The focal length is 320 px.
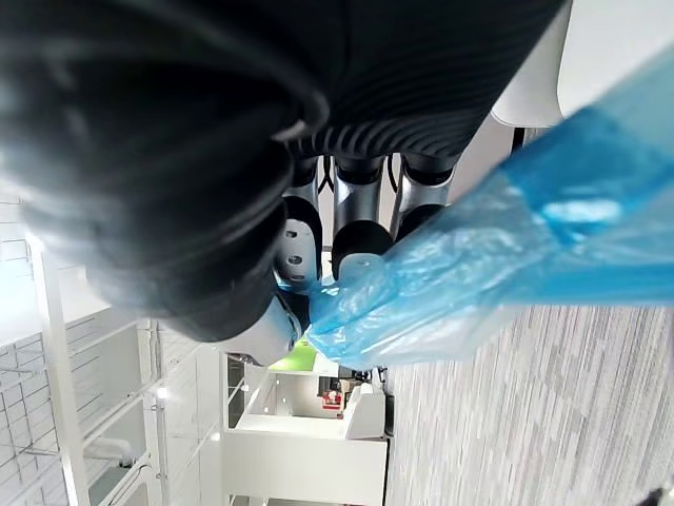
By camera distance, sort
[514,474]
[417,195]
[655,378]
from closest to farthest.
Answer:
[417,195] → [655,378] → [514,474]

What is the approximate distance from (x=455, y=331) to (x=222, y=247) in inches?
3.27

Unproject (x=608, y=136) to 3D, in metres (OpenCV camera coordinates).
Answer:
(0.069, -0.032, 0.078)

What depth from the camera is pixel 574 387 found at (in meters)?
1.06

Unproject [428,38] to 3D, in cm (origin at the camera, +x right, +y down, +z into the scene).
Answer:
(1.6, -3.6, 5.1)

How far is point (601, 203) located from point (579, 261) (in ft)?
0.05

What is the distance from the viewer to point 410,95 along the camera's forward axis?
0.206ft

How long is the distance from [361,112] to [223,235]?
0.04 m

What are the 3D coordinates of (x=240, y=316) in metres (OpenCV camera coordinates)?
(-0.023, 0.014, 0.086)

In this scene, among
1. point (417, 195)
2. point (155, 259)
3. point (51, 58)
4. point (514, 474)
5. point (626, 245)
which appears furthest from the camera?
point (514, 474)

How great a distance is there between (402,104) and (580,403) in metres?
1.34

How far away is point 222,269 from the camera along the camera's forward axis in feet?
0.22

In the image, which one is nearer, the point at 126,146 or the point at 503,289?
the point at 126,146

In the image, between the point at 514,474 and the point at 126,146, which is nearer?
the point at 126,146

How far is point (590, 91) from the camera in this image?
57.6cm

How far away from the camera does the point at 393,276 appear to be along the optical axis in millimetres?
114

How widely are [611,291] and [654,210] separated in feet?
0.08

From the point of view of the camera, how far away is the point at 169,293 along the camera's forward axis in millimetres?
64

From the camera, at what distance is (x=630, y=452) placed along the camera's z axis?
0.84 meters

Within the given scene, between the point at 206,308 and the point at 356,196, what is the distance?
78mm

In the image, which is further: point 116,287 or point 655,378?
point 655,378

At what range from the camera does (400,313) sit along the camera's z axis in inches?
4.39

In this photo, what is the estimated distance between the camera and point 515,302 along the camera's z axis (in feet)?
0.33
